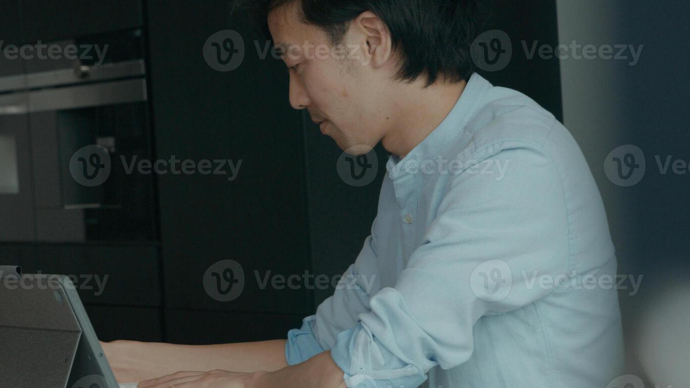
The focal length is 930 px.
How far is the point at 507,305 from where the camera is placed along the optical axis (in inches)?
43.4

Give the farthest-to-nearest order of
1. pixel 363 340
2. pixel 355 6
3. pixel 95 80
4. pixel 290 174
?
pixel 95 80
pixel 290 174
pixel 355 6
pixel 363 340

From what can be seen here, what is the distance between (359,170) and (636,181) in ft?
3.18

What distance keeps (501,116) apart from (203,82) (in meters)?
1.50

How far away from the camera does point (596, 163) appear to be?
1.66 m

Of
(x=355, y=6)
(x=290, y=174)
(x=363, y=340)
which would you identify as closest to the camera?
(x=363, y=340)

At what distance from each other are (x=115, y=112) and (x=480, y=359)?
1.92m

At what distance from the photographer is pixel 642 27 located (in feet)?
4.84

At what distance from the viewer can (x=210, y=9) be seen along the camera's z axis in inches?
100

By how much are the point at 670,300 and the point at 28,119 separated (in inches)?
89.9

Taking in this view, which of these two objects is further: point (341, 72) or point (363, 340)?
point (341, 72)

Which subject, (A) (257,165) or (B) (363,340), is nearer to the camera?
(B) (363,340)

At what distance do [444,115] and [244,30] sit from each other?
4.10 feet

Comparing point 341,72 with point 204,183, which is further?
point 204,183

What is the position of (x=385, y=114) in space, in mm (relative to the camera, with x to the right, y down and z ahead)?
(57, -112, 1319)

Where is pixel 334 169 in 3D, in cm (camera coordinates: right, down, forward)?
(-3, -6, 238)

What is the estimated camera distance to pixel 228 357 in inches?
55.2

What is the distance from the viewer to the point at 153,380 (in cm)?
130

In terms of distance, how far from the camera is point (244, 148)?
98.5 inches

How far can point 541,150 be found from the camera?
1140 millimetres

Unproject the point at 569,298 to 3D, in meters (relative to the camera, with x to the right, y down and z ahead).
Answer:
(0.28, 0.13, 1.18)

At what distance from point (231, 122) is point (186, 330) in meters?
0.62

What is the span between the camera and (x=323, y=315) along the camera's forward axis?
1442mm
